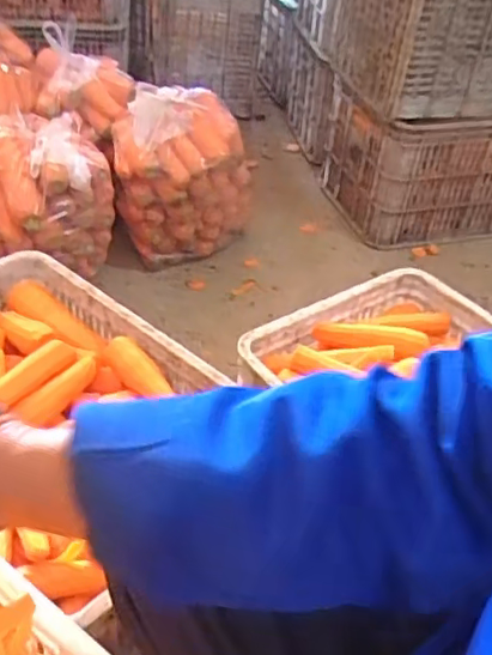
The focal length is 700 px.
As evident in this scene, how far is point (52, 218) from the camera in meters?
1.251

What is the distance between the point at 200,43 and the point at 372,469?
2.208 m

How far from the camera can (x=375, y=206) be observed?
160.2 cm

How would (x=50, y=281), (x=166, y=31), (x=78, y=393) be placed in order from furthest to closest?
(x=166, y=31) > (x=50, y=281) > (x=78, y=393)

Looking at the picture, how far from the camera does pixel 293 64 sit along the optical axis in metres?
2.224

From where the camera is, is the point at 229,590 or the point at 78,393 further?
the point at 78,393

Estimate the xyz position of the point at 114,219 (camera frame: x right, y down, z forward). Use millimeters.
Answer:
(-263, -213, 1413)

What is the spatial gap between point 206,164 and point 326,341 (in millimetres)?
568

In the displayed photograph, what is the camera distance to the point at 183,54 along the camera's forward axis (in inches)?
87.97

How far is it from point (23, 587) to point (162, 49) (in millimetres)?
1998

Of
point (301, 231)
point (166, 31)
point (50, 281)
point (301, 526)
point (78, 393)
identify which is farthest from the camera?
point (166, 31)

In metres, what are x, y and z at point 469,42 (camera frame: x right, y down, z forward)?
(0.423, -0.537, 1.420)

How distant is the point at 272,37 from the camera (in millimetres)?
2703

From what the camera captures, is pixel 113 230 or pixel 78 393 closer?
pixel 78 393

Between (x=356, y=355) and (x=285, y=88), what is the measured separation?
1.607 metres

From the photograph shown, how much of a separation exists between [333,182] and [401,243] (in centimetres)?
27.5

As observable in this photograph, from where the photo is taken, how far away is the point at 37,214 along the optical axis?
1.236m

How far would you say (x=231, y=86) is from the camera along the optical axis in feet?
7.557

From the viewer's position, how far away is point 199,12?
2.444 metres

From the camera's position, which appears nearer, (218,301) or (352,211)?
(218,301)

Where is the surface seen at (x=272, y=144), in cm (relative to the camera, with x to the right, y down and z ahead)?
(7.2, -51.8, 207.0)

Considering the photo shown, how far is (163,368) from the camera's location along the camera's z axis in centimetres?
88.9

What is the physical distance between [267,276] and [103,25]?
1.094 meters
